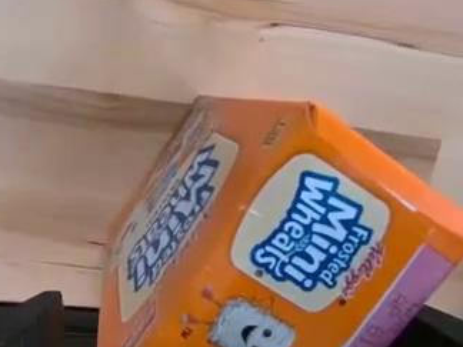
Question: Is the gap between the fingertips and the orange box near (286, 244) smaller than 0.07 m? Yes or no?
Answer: yes

